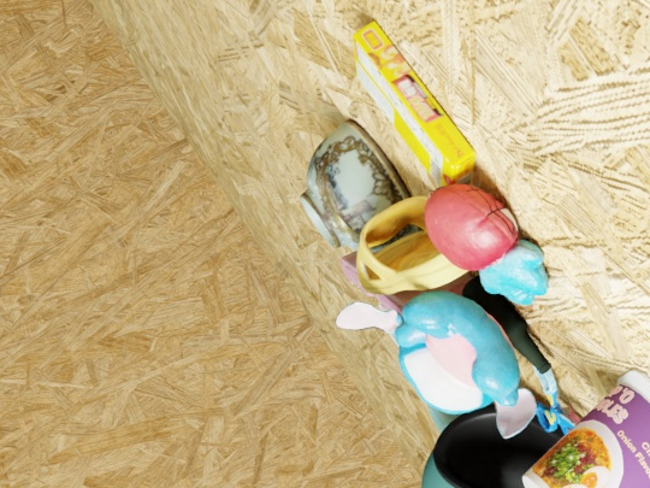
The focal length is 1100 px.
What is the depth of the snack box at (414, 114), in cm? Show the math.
Edge pixels: (355, 31), (465, 180)
True size across the line of sight ≈ 16.2 cm
Size in pixels = √((465 - 355)² + (180 - 31)²) = 185 px
Distance from the camera = focal length · true size / size in pixels = 1100 · 16.2 / 185 = 96.3 cm
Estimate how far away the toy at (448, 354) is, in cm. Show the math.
Edge pixels: (357, 302), (511, 438)
True size across the line of sight ≈ 20.5 cm
Size in pixels = √((511 - 357)² + (438 - 302)²) = 205 px
Distance from the camera = focal length · true size / size in pixels = 1100 · 20.5 / 205 = 110.0 cm
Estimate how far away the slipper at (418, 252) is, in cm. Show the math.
Edge pixels: (360, 232), (469, 275)
True size across the line of sight ≈ 11.9 cm
Size in pixels = √((469 - 360)² + (275 - 232)²) = 117 px
Distance from the camera = focal length · true size / size in pixels = 1100 · 11.9 / 117 = 111.9 cm
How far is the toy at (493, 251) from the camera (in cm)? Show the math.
Edge pixels: (431, 193), (546, 292)
True size across the line of sight ≈ 13.2 cm
Size in pixels = √((546 - 431)² + (292 - 193)²) = 152 px
Distance from the camera = focal length · true size / size in pixels = 1100 · 13.2 / 152 = 95.5 cm
